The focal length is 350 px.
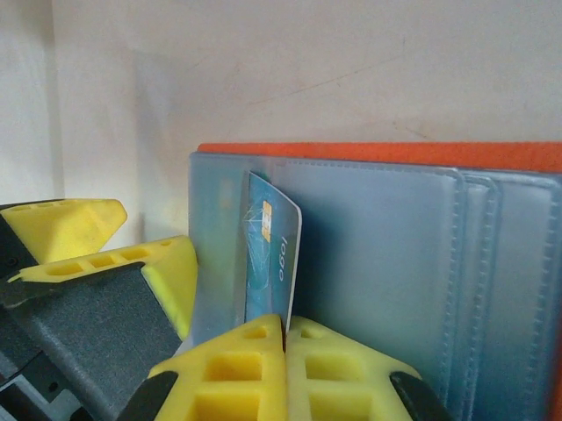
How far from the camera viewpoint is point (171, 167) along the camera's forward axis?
19.1cm

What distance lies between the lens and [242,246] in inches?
4.75

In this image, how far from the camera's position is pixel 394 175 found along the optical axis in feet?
0.250

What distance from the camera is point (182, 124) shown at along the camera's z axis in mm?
177

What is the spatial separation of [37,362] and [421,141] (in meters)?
0.122

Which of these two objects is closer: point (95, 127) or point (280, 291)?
point (280, 291)

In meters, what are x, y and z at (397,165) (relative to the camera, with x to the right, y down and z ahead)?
(0.026, -0.010, 0.076)

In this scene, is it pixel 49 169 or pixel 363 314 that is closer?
pixel 363 314

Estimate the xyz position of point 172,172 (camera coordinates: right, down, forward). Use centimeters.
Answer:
(-5.9, -2.1, 19.0)

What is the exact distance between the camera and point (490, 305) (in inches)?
2.45

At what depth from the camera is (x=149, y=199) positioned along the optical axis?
22.3 cm

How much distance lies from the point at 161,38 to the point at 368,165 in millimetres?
167

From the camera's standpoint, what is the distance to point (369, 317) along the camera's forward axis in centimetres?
8.3

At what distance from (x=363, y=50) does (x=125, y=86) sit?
217mm

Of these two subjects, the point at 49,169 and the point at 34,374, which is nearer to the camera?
the point at 34,374

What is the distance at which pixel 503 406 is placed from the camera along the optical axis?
0.200ft

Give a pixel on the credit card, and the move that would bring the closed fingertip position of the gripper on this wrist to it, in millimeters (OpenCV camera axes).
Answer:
(274,254), offset (-3, -21, 7)

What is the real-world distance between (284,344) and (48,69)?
642 mm
